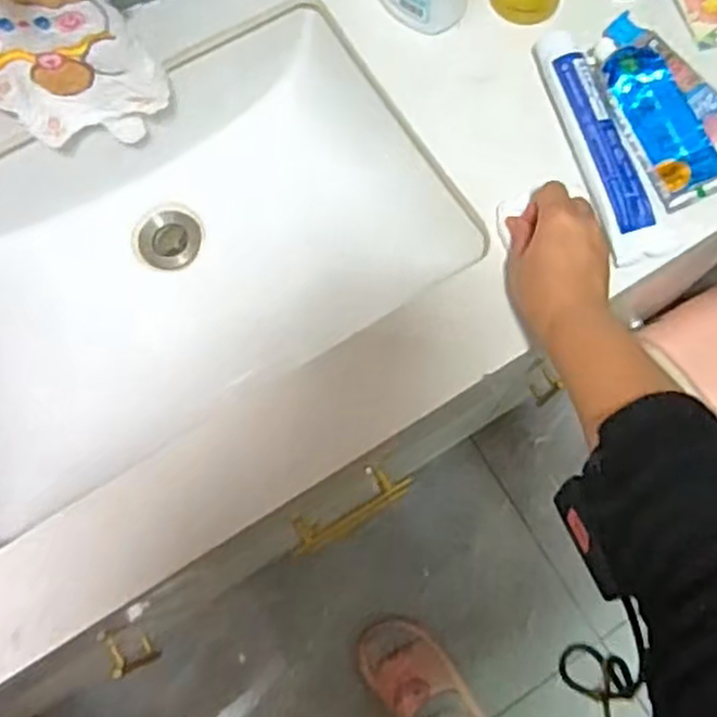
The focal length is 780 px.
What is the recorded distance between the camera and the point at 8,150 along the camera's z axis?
70.5 cm

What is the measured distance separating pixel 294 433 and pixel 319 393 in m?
0.034

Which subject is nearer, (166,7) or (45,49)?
(45,49)

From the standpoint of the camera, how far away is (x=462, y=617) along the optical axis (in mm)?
1350

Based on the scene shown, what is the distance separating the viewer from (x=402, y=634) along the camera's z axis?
1.297 meters

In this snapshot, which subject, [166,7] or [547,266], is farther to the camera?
[166,7]

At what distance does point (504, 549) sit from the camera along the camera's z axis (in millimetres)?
1339

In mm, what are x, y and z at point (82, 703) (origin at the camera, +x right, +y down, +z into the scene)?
(-430, 535, 1341)

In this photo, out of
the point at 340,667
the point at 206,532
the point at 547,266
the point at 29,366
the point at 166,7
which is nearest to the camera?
the point at 547,266

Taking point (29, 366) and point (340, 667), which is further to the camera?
point (340, 667)

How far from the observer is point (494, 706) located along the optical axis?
1.318 metres

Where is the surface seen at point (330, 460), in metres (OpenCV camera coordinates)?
(-0.019, 0.071, 0.575)

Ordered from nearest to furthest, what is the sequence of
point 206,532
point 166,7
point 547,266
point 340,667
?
point 547,266 → point 206,532 → point 166,7 → point 340,667

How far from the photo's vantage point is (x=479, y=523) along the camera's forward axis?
4.432 ft

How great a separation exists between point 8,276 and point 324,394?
35.1cm

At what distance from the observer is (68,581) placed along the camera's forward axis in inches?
22.26

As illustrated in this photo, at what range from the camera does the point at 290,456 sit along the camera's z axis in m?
0.580

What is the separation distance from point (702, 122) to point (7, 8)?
0.532 meters

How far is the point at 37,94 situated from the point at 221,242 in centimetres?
22.7

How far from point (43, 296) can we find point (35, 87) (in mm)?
216

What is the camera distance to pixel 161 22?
0.672 metres

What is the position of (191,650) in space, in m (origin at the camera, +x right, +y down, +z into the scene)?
(-0.262, 0.457, 1.333)

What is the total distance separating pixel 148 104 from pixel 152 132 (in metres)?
0.101
